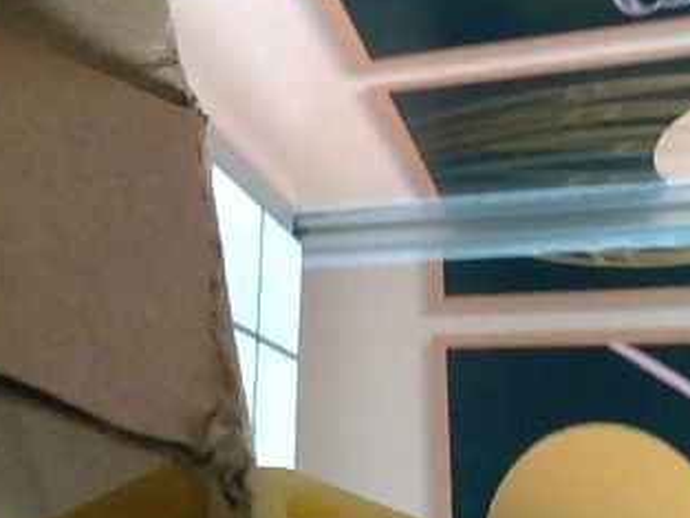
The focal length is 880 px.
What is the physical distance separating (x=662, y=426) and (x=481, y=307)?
0.527 ft

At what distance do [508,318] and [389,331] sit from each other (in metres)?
0.100

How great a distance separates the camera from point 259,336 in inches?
24.90

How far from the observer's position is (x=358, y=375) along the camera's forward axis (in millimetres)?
777

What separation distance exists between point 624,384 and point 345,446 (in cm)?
22.8

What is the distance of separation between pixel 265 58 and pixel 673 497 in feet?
1.476

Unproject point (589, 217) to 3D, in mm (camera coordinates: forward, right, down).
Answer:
(746, 196, -36)

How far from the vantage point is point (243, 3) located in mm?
457

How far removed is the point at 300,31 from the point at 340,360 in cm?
36.7

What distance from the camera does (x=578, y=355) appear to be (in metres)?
0.740

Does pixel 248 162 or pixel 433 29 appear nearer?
pixel 433 29

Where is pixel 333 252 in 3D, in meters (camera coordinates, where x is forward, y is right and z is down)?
(0.800, -0.012, -0.007)

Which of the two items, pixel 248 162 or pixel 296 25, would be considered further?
pixel 248 162

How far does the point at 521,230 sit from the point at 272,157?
22.8cm

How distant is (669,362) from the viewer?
723mm

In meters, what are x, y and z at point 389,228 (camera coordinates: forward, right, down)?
(0.784, 0.037, -0.028)

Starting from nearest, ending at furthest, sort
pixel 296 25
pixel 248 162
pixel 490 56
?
1. pixel 296 25
2. pixel 490 56
3. pixel 248 162

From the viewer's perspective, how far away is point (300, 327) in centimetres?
77.3

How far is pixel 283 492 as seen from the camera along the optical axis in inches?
3.34

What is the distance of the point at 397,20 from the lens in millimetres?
480

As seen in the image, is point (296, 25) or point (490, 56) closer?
point (296, 25)

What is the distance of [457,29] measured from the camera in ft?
1.616

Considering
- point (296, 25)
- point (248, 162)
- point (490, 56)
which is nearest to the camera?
point (296, 25)
